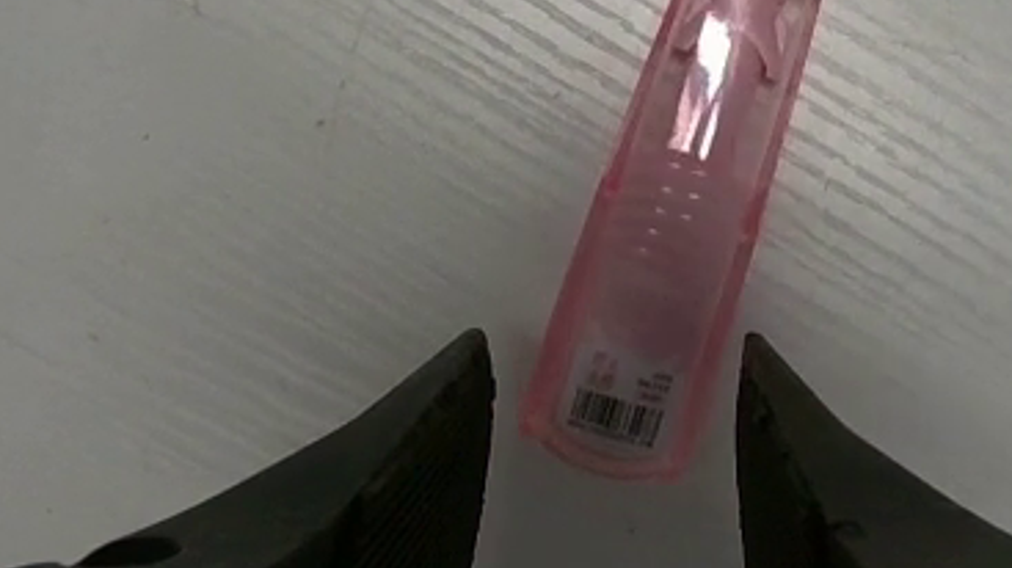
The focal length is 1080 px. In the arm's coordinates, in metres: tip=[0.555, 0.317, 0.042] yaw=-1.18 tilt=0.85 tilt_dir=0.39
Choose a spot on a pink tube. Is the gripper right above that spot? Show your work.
Pink tube: pixel (621, 384)
Where the gripper would land: (616, 338)
Offset right in the image: about 0.001 m
Offset up in the image: about -0.007 m
Image right, in the arm's axes = (cos(yaw), sin(yaw)) = (cos(-1.18), sin(-1.18)) = (0.381, -0.925)
Image up, in the arm's axes = (-sin(yaw), cos(yaw)) = (0.925, 0.381)
Move = offset right * image right + offset up * image up = 0.001 * (0.381, -0.925) + (-0.007) * (0.925, 0.381) = (-0.006, -0.004) m
Target = tip + move = (0.555, 0.317) + (-0.006, -0.004) = (0.549, 0.313) m
Length of the move = sqrt((-0.006)^2 + (-0.004)^2) = 0.007 m
Lined up (within 0.02 m)? 0.007 < 0.02, so yes
